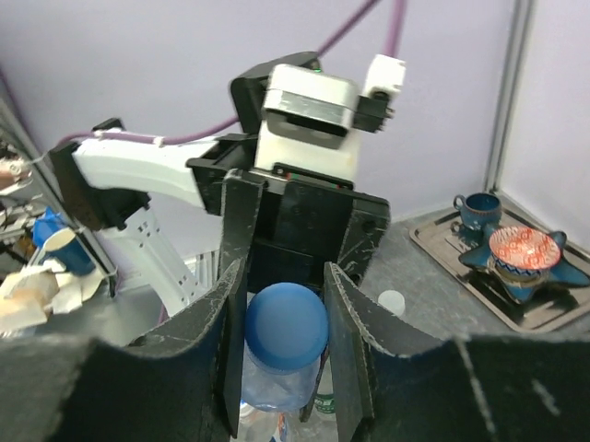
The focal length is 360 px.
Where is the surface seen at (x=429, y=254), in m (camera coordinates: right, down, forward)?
(0.302, 0.073, 0.798)

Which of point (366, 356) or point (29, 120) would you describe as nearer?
point (366, 356)

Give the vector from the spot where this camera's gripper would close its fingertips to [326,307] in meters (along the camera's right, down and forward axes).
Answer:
(0.015, 0.012, -0.010)

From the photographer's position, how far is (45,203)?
74.5 centimetres

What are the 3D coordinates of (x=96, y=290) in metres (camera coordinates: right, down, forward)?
(-0.484, 0.169, 0.879)

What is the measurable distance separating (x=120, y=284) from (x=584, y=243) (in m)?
1.059

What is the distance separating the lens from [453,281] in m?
0.729

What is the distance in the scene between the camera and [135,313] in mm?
812

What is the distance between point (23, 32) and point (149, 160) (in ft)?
1.516

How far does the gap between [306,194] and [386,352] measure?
0.149m

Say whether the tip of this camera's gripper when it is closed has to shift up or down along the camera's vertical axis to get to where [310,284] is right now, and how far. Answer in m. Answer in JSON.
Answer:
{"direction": "down", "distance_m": 0.021}

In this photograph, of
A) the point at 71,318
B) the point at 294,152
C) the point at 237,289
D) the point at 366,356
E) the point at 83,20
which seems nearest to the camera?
the point at 366,356

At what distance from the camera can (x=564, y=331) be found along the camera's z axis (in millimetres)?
603

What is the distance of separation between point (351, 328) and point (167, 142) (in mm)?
347

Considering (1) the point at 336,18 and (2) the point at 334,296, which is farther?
(1) the point at 336,18

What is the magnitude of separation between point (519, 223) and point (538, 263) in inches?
7.98

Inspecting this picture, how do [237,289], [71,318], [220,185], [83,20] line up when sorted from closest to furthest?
1. [237,289]
2. [220,185]
3. [83,20]
4. [71,318]

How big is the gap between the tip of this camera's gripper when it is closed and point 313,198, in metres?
0.068

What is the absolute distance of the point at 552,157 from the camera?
2.522 feet

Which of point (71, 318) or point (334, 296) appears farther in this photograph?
point (71, 318)

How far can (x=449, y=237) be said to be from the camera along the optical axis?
0.832 m

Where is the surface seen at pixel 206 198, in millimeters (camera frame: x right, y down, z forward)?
(-82, -22, 342)

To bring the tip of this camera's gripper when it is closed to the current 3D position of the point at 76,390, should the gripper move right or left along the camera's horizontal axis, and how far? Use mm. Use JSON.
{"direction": "left", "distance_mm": 19}

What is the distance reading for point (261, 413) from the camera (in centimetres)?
41.7

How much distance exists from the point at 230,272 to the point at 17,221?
1.387m

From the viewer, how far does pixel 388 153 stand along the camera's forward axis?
871 mm

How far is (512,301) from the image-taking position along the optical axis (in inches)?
26.17
